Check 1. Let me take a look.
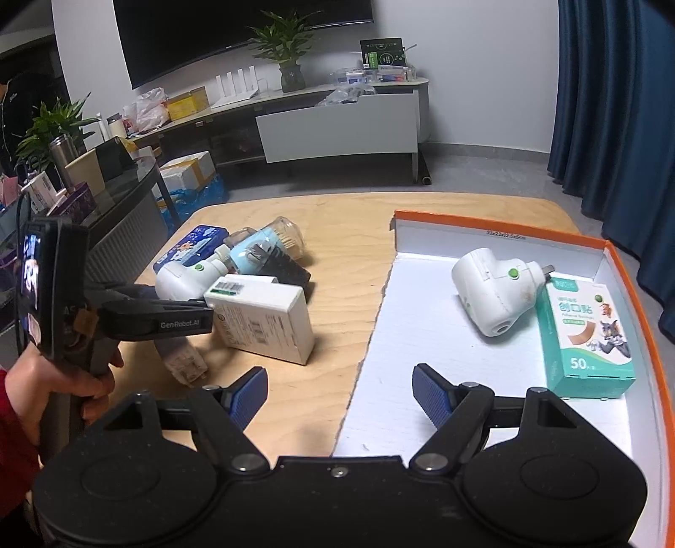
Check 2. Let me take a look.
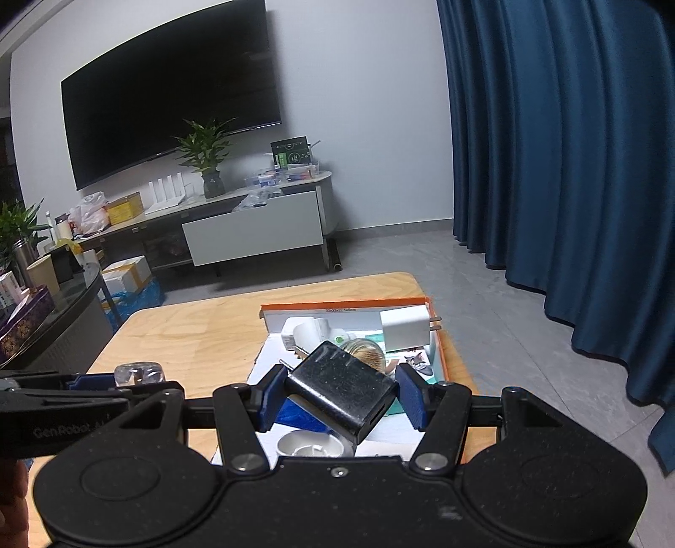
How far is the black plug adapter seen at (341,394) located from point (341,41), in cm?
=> 178.5 cm
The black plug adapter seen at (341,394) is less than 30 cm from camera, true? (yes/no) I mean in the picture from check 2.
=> Yes
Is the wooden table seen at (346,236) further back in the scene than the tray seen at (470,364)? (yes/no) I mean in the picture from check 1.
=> Yes
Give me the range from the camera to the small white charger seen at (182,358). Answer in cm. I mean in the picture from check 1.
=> 21.4 cm
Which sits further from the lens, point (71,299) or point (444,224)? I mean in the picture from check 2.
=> Point (444,224)
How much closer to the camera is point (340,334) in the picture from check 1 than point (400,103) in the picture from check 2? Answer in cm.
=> 117.9 cm
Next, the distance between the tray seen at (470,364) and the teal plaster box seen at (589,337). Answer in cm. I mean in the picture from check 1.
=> 9.6 cm
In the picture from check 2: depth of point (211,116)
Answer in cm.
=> 133.9 cm
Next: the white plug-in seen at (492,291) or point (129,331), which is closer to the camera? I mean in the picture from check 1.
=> Point (129,331)
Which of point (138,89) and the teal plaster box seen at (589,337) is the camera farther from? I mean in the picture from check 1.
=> Point (138,89)
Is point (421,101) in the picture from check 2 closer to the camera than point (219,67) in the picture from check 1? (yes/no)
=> No
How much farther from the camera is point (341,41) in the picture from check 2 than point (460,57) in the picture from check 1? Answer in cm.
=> 16.4 cm
